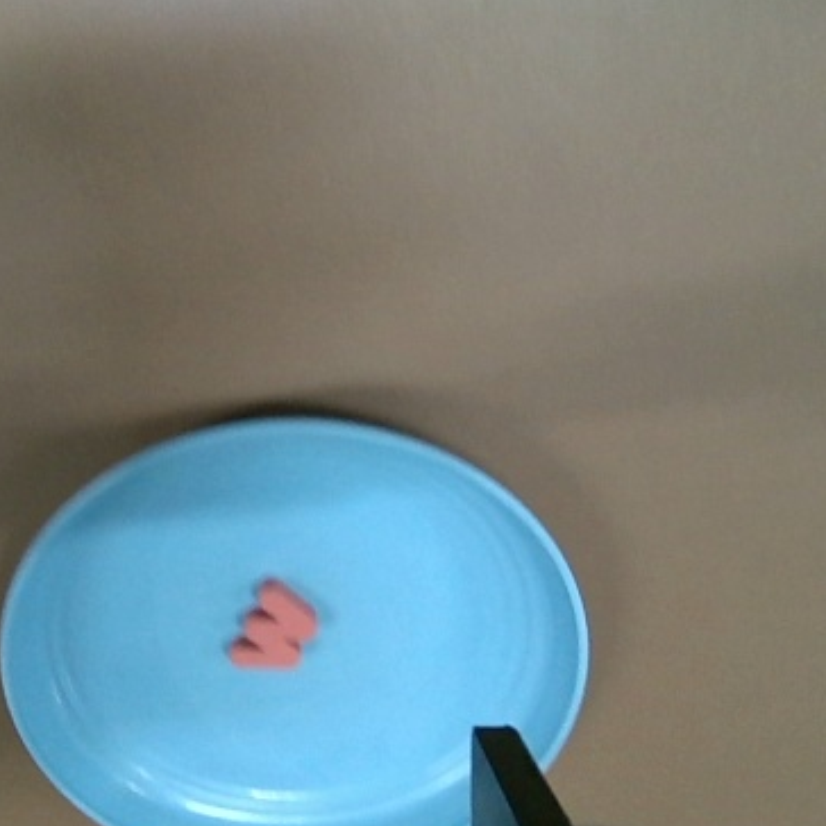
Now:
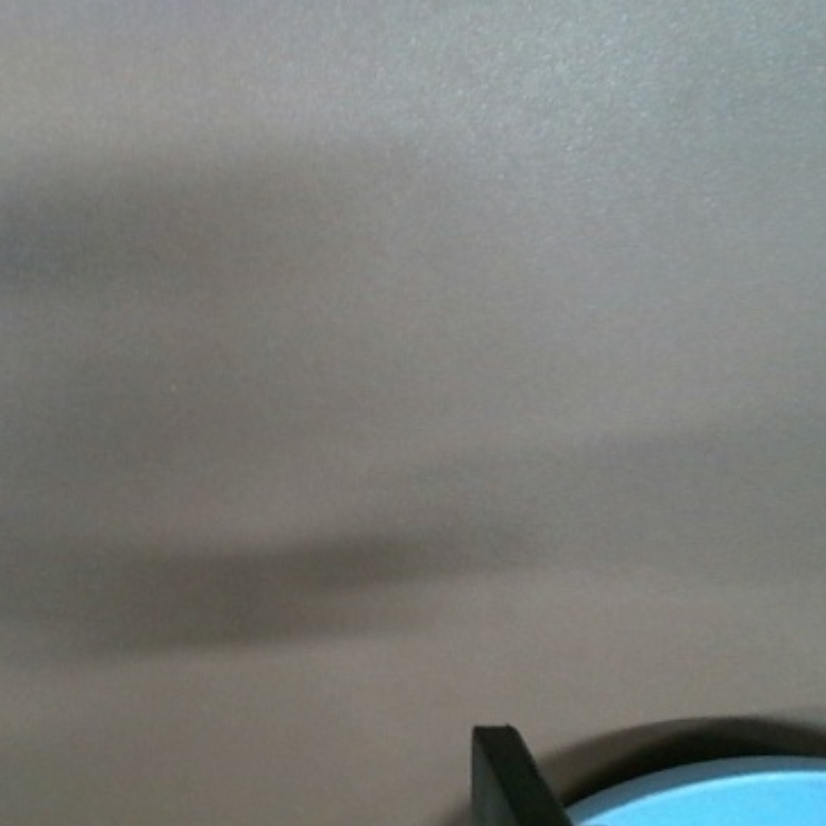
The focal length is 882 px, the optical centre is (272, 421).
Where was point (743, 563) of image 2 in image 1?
[240, 255]
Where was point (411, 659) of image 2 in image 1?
out of view
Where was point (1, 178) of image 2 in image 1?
out of view
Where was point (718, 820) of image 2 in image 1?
[255, 487]
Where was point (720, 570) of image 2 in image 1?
[222, 262]
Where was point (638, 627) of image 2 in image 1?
[163, 317]
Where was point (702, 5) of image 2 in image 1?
out of view
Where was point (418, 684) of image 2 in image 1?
out of view
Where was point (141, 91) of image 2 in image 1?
out of view
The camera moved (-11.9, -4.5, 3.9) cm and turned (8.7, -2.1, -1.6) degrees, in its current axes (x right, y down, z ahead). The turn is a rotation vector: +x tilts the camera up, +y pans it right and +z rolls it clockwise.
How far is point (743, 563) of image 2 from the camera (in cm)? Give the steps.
In image 1: (240, 255)
Lens distortion: small
Corrected for the turn = (240, 255) rotated by (-8.7, 2.1, 1.6) degrees = (275, 391)
Parallax in x = 275 − 743 = -468 px
Pixels from centre = 275 − 272 = 3 px
Depth = (focal length × move right − pixels from centre × move ahead) / parallax = (882 × (-11.9) − 3 × 3.9) / (-468) = (-10495.8 − 11.7) / (-468) = -10507.5 / (-468) = 22.5 cm
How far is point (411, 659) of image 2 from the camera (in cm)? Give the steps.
In image 1: out of view, so can't triangulate
Depth by eye ≈ 23.6 cm
